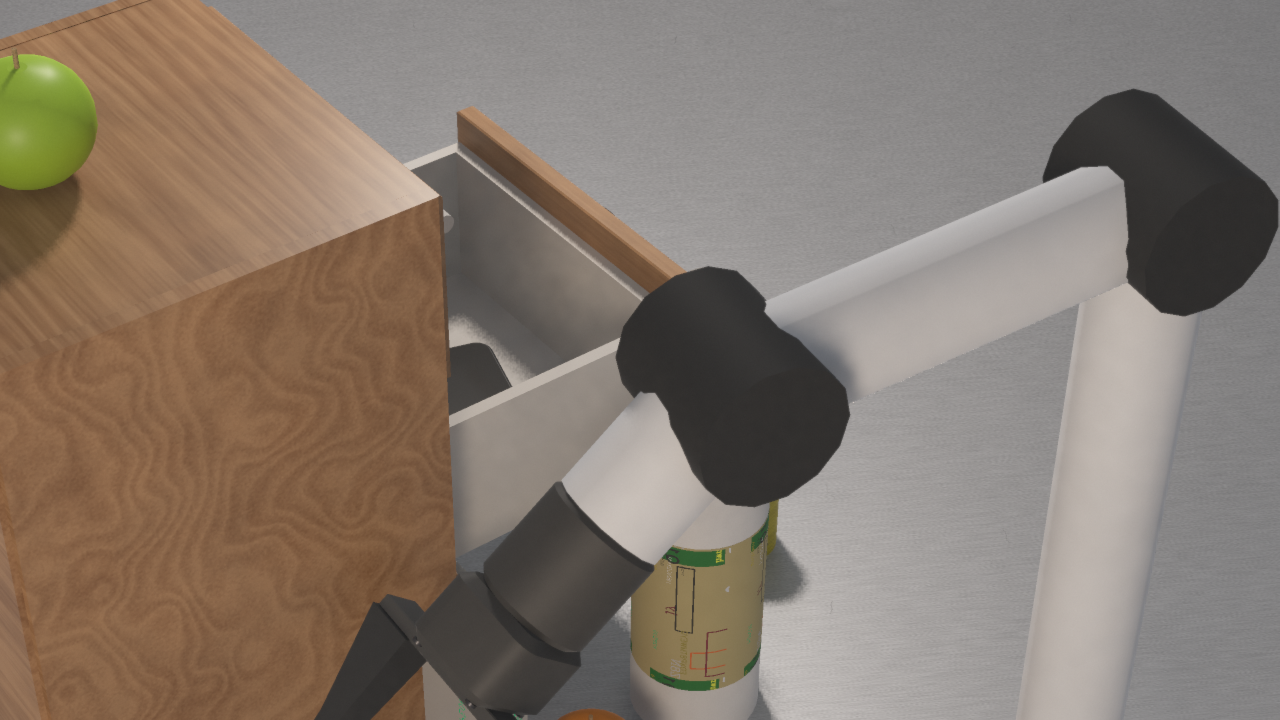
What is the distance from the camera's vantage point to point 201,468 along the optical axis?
114.7cm

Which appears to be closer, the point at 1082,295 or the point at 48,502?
the point at 1082,295

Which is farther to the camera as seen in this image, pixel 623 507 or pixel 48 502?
pixel 48 502

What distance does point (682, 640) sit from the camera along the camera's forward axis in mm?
1357

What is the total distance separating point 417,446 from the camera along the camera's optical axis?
1.234 metres

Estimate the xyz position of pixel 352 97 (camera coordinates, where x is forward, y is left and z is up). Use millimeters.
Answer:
(1940, 230, 210)

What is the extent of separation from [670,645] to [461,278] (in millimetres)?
294

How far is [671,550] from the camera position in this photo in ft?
4.324

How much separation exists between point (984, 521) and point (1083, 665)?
0.465 m

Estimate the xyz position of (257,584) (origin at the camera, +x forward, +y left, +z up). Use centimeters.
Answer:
(121.3, 19.1, -11.2)

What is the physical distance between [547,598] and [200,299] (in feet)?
0.894

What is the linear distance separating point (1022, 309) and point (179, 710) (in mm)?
520

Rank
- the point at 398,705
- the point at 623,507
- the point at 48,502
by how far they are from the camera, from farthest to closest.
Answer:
the point at 398,705 > the point at 48,502 > the point at 623,507

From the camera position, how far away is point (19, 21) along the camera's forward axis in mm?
2026

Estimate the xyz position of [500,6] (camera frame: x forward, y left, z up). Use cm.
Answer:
(205.5, 11.8, 30.0)

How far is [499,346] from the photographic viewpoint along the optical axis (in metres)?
1.467

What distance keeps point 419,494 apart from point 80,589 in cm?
19.2

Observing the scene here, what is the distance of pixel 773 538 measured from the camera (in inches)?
60.07

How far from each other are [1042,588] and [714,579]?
27.9 cm

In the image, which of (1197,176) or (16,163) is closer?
(1197,176)

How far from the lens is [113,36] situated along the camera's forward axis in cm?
126.3

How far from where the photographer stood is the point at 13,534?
1.097 metres

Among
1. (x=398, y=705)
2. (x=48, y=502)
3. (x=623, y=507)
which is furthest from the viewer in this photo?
(x=398, y=705)
